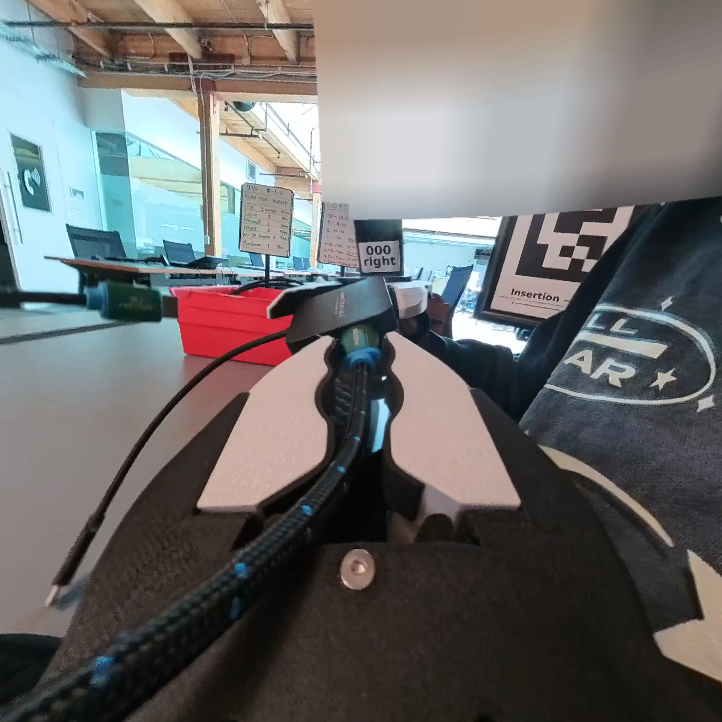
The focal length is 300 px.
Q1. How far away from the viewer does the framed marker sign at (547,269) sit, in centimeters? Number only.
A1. 51

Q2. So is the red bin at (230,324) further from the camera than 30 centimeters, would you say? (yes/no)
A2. Yes.

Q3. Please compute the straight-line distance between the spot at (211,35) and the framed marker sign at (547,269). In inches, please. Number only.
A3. 213

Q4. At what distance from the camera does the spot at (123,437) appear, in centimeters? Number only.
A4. 26

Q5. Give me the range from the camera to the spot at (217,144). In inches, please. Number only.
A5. 165

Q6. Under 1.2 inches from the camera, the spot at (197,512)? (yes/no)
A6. No.

